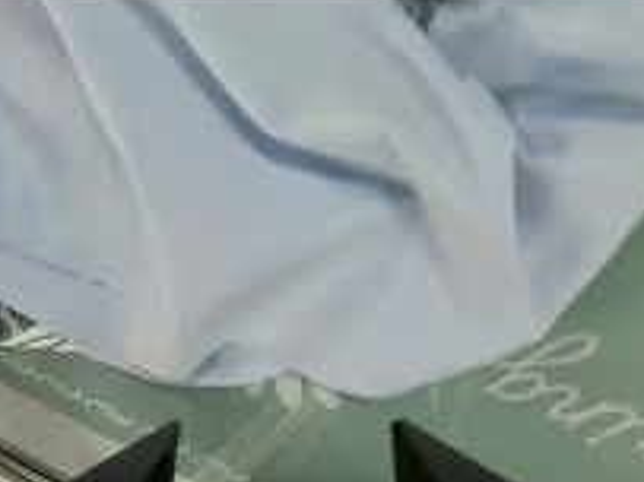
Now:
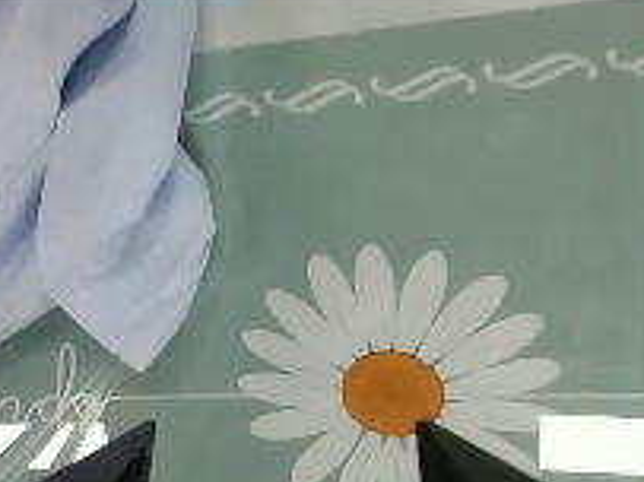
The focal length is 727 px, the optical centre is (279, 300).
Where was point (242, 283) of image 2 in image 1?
out of view
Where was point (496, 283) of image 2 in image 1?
out of view
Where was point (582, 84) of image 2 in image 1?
out of view
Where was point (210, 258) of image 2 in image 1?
out of view
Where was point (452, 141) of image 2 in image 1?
out of view
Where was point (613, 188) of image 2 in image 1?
out of view
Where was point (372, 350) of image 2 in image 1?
out of view
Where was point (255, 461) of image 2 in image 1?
out of view
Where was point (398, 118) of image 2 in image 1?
out of view
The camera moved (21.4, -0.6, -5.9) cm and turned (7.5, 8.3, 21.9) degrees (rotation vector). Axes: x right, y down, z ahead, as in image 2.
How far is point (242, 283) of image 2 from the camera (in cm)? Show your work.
In image 1: out of view, so can't triangulate
Estimated depth ≈ 27.2 cm
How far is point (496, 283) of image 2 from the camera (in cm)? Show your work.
In image 1: out of view, so can't triangulate
Estimated depth ≈ 25.0 cm
